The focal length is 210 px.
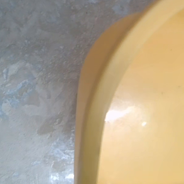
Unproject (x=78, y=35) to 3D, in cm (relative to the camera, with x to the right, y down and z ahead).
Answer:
(-1.2, -4.7, 17.9)

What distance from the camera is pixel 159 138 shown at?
0.537ft

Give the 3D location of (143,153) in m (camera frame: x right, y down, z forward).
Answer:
(0.040, 0.045, 0.164)

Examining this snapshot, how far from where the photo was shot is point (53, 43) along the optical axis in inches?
7.09

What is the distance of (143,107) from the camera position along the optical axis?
0.153 metres

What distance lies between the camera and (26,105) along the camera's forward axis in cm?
18.9

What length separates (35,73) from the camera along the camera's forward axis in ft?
0.604

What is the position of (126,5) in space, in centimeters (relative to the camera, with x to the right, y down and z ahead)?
(2.9, -6.9, 17.4)

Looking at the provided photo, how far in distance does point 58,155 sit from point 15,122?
0.163 feet

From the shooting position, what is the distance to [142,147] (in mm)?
162

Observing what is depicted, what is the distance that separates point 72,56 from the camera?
182 mm

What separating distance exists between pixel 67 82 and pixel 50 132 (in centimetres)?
4.7

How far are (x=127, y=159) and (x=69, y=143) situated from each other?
59 millimetres

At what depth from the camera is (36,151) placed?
0.196m

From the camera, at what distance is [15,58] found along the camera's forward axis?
0.598 ft

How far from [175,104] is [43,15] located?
0.129 meters

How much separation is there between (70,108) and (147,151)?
0.244ft

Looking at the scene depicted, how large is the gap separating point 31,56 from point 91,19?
2.41 inches
